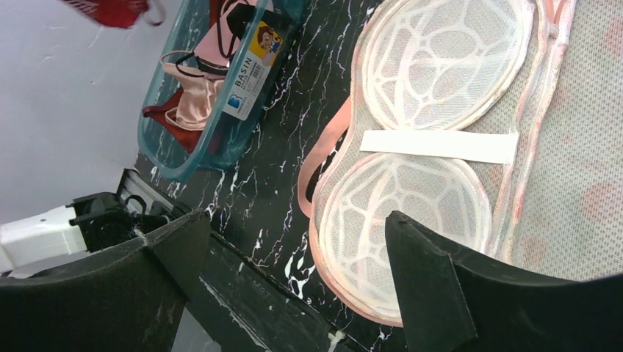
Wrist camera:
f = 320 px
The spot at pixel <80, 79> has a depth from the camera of 66 centimeters.
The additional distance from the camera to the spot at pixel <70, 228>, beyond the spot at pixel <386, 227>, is 29 centimeters.
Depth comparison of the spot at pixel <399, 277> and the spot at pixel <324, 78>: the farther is the spot at pixel <324, 78>.
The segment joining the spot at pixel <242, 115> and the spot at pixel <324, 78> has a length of 12 centimeters.
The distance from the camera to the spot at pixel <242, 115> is 44 centimeters.
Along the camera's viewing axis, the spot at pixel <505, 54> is 25 centimeters out.
